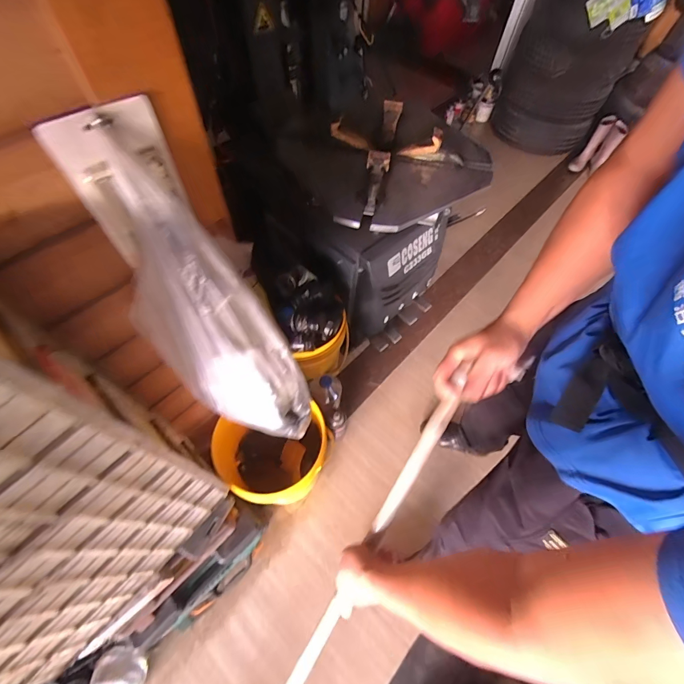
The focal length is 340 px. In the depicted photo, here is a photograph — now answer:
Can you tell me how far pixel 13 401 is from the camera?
0.281 metres

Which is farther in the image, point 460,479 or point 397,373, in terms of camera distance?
point 397,373

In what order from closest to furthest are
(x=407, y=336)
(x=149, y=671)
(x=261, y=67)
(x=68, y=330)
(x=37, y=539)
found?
(x=37, y=539)
(x=68, y=330)
(x=149, y=671)
(x=261, y=67)
(x=407, y=336)

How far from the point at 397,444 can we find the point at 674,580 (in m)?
1.176

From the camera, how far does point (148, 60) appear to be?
34.0 cm

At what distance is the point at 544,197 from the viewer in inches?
83.02

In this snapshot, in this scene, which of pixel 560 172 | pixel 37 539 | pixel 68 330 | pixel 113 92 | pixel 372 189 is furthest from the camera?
pixel 560 172

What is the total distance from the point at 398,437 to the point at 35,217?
47.35 inches

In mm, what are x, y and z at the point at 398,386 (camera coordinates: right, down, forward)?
(226, 178, 1381)

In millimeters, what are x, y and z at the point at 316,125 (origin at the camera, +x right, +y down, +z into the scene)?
(-108, -899, 1429)

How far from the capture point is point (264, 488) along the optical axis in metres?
1.087

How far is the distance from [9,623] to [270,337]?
51.5 cm

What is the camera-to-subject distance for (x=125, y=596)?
715 mm

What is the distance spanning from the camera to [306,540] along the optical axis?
3.716ft

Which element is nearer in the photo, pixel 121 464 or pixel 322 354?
pixel 121 464

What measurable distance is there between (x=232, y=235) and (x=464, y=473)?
3.529 feet

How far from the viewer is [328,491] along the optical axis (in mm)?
1206

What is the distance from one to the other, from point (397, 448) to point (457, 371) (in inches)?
36.84

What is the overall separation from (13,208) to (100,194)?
0.254 ft

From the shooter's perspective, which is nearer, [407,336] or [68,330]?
[68,330]

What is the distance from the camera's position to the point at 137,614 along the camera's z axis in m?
0.792

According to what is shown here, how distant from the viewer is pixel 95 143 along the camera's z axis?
1.136ft

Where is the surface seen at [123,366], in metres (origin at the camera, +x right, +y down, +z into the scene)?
(-0.368, 0.041, 0.577)
